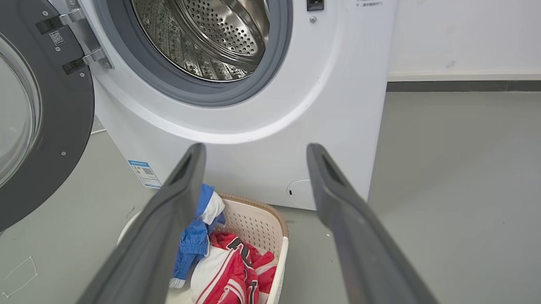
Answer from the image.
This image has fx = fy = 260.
1. For the point at 55,242 and the point at 123,170, which is farther from the camera?
the point at 123,170
2. For the point at 3,127 and the point at 83,228, which is farther from the camera?
the point at 83,228
3. For the point at 87,257 and the point at 331,91, which is farther from the camera?
the point at 87,257
4. What's the distance from my viewpoint to the point at 340,182?
0.094 m
